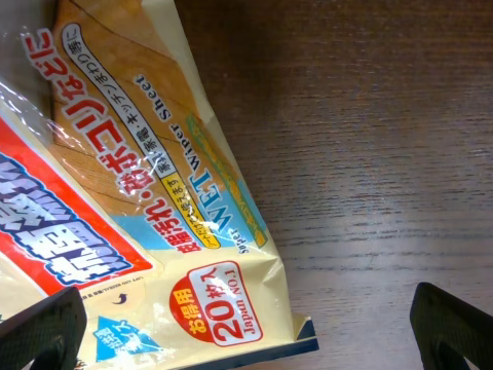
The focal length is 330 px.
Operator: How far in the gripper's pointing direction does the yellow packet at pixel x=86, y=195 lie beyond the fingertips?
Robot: around 0.4in
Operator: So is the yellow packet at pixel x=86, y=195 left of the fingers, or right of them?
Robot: left
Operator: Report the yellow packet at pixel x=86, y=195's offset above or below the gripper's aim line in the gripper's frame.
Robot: up by 1.1in
